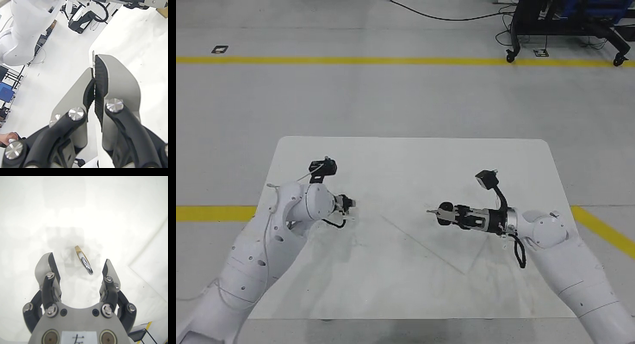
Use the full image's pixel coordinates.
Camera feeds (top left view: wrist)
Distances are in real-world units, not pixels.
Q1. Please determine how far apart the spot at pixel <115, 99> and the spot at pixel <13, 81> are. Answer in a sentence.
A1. Measured in 3D, the distance from the spot at pixel <115, 99> to the spot at pixel <13, 81> is 209.6 inches.

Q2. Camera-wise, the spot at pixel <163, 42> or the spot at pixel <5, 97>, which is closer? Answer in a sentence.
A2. Of the spot at pixel <163, 42> and the spot at pixel <5, 97>, nearest the camera position is the spot at pixel <163, 42>.

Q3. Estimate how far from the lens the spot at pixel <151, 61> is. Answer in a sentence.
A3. The z-distance from the camera to the spot at pixel <151, 61> is 13.0 inches.

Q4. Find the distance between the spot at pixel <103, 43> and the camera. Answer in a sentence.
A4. The distance from the camera to the spot at pixel <103, 43> comes out to 23.3 inches.

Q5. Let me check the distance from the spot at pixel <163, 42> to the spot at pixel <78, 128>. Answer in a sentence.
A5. The distance from the spot at pixel <163, 42> to the spot at pixel <78, 128> is 12.3 inches.

